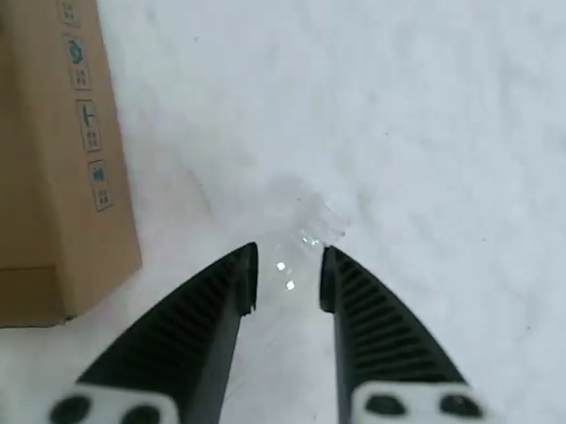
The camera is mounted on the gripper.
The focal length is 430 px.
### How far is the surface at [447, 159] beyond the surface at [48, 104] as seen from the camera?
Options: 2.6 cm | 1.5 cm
2.6 cm

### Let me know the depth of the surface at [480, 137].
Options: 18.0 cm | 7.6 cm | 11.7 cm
18.0 cm

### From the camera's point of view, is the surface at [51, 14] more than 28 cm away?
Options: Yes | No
No

